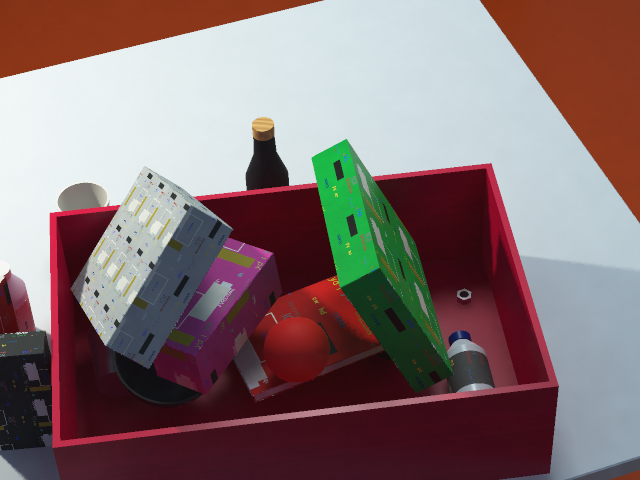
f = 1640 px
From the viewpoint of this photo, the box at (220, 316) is 2.03 m away.
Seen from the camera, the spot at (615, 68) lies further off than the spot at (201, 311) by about 2.08 m.
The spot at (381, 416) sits 1.94 m from the camera.
